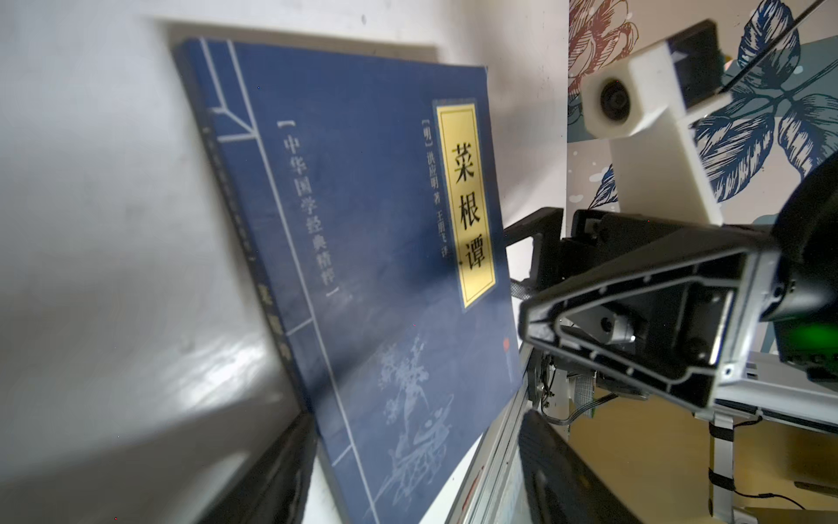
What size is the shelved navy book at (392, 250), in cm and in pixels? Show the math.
Actual span ≈ 18.3 cm
Edge pixels: (327, 53), (462, 458)
Span in the image = √((462 - 327)² + (458 - 53)²) = 427 px
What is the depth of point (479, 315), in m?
0.164
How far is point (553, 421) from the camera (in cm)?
39.3
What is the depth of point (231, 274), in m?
0.080
